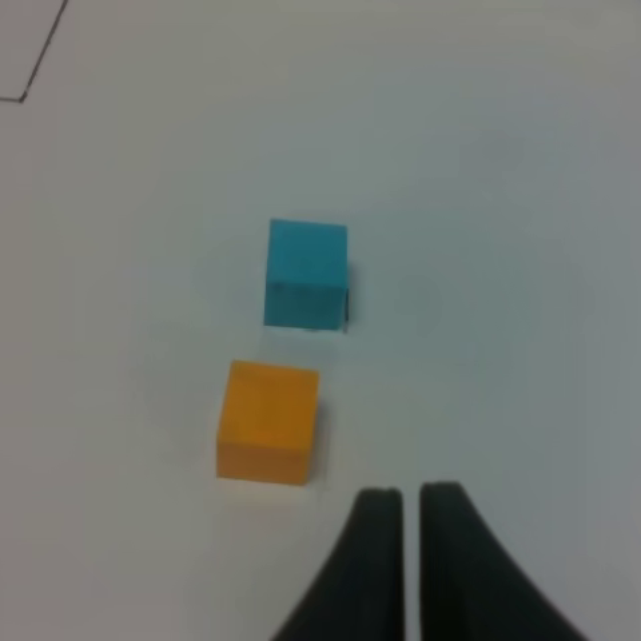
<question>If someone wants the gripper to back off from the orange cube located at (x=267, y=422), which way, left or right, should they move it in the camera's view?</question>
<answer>Right.</answer>
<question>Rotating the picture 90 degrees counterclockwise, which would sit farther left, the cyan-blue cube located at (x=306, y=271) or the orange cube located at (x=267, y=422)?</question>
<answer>The cyan-blue cube.</answer>
